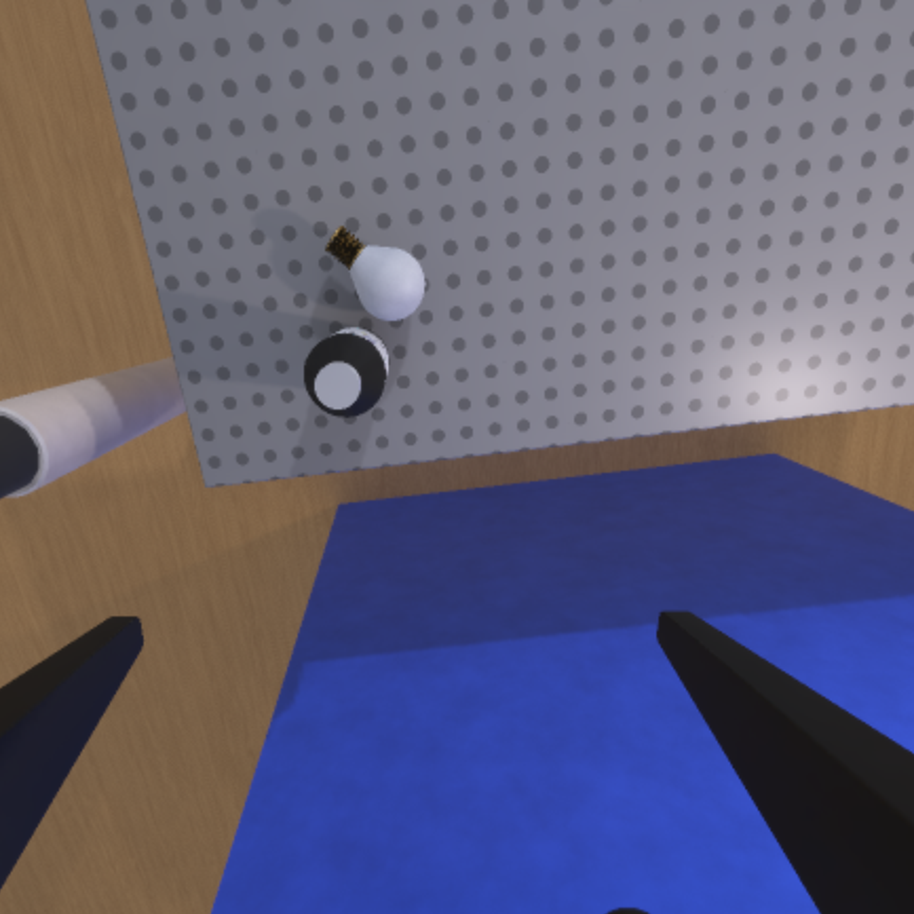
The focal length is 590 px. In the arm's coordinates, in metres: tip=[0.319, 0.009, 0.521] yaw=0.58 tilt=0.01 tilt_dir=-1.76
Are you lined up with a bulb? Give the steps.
Bulb: pixel (381, 275)
Where the gripper would land: (402, 368)
Offset right in the image ≈ -0.017 m
Offset up in the image ≈ 0.079 m
Image right, in the arm's axes = (cos(yaw), sin(yaw)) = (cos(0.58), sin(0.58)) = (0.836, 0.548)
Image up, in the arm's axes = (-sin(yaw), cos(yaw)) = (-0.548, 0.836)
Move = offset right × image right + offset up × image up = -0.017 × (0.836, 0.548) + 0.079 × (-0.548, 0.836) = (-0.058, 0.057) m
Goal = tip + move = (0.319, 0.009) + (-0.058, 0.057) = (0.261, 0.066) m
Length of the move = √((-0.058)² + 0.057²) = 0.081 m
Lined up (within 0.02 m)? 0.081 ≥ 0.02, so no
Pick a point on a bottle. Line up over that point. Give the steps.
Bottle: pixel (343, 378)
Where the gripper would land: (402, 368)
Offset right in the image ≈ -0.039 m
Offset up in the image ≈ 0.012 m
Image right, in the arm's axes = (cos(yaw), sin(yaw)) = (cos(0.58), sin(0.58)) = (0.836, 0.548)
Image up, in the arm's axes = (-sin(yaw), cos(yaw)) = (-0.548, 0.836)
Move = offset right × image right + offset up × image up = -0.039 × (0.836, 0.548) + 0.012 × (-0.548, 0.836) = (-0.039, -0.011) m
Goal = tip + move = (0.319, 0.009) + (-0.039, -0.011) = (0.280, -0.002) m
Length of the move = √((-0.039)² + (-0.011)²) = 0.041 m
Lined up before moving (within 0.02 m)? 0.041 ≥ 0.02, so no
